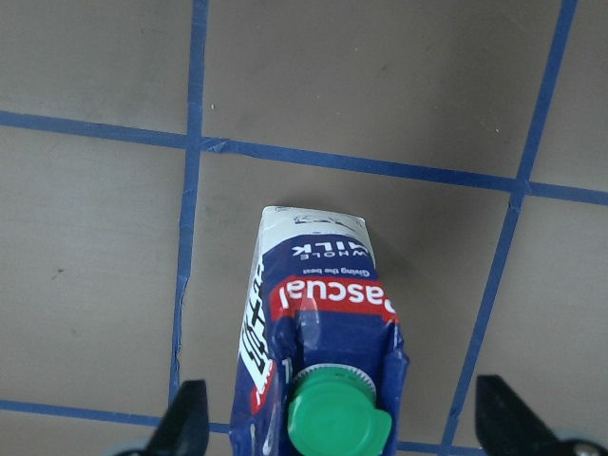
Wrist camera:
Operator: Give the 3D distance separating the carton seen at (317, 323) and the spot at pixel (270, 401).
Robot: About 1.6 inches apart.
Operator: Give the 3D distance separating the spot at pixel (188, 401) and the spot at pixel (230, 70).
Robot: About 9.0 inches apart.
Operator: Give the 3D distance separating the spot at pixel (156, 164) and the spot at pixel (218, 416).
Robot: About 8.6 inches apart.
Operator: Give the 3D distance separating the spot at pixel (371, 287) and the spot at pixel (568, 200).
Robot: About 9.2 inches apart.
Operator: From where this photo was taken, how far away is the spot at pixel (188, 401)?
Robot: Maybe 5.1 inches.
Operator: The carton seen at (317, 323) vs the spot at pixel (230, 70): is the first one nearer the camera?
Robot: Yes
